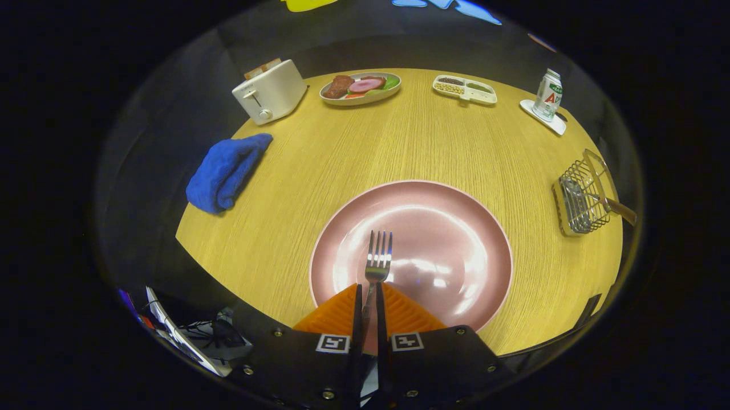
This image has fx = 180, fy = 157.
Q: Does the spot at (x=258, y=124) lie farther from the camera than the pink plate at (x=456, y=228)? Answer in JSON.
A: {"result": true}
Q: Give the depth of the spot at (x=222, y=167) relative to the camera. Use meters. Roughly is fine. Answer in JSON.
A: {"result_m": 0.22}
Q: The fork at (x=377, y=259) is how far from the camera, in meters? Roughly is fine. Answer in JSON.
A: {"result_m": 0.18}
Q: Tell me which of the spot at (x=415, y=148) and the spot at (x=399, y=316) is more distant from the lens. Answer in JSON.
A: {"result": "spot at (x=415, y=148)"}
